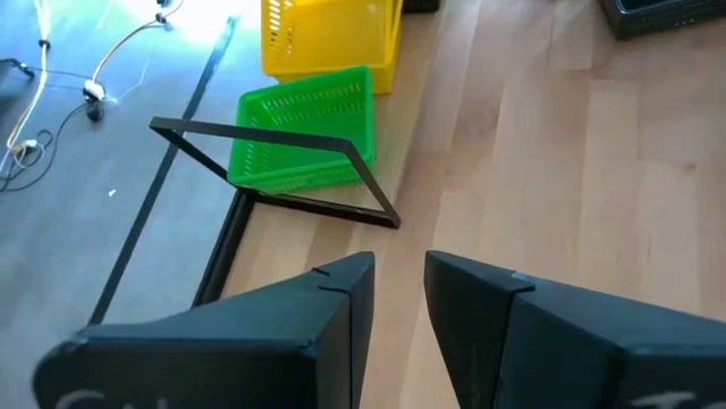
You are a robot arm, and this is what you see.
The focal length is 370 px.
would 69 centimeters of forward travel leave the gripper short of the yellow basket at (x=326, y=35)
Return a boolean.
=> False
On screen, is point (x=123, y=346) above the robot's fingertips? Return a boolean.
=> False.
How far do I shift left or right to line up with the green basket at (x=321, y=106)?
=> For the green basket at (x=321, y=106): 6.4 centimeters left.
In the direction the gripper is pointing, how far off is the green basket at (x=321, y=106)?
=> 35.3 centimeters more.
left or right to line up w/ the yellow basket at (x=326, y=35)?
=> It's left for the yellow basket at (x=326, y=35).
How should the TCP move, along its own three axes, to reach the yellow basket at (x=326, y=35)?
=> Move the gripper 6.5 centimeters left, 10.4 centimeters up and 43.2 centimeters forward.
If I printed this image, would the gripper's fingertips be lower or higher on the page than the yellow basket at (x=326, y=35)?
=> In the image, the gripper's fingertips appear lower than the yellow basket at (x=326, y=35).
